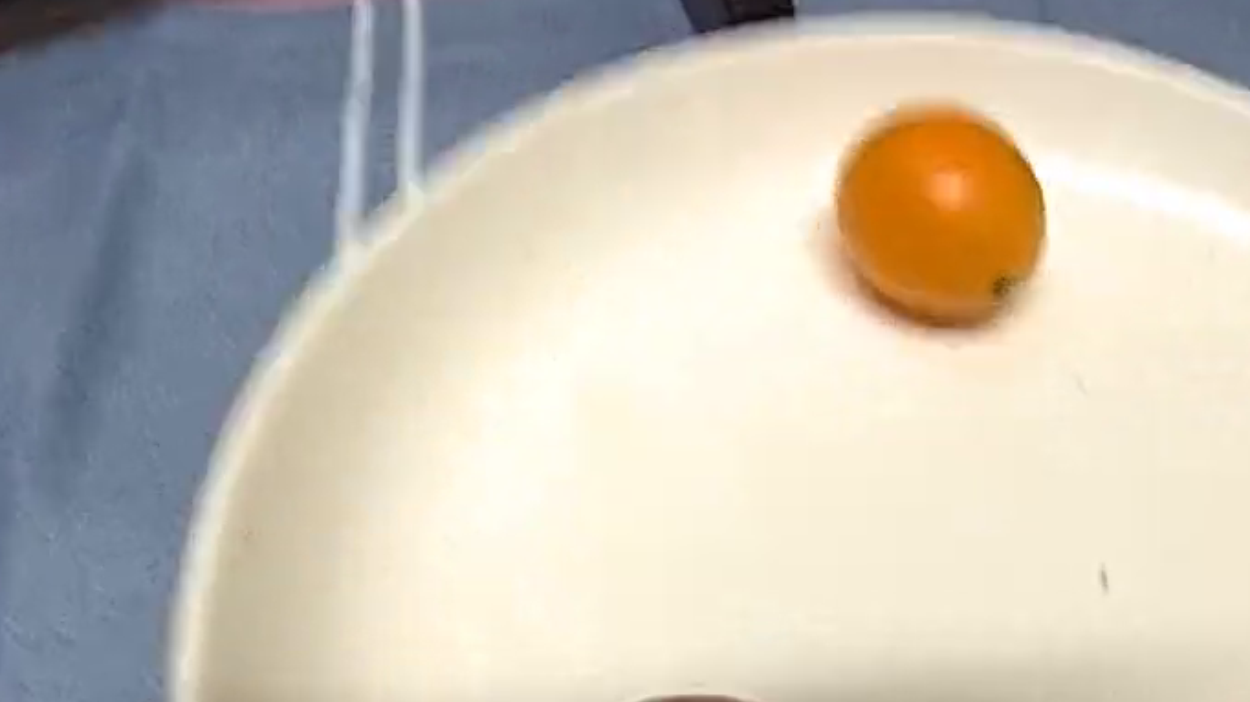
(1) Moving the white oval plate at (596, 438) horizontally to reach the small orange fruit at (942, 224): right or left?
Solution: right
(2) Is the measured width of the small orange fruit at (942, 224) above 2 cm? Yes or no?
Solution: yes
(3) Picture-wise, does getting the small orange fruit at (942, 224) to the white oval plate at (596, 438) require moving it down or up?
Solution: down
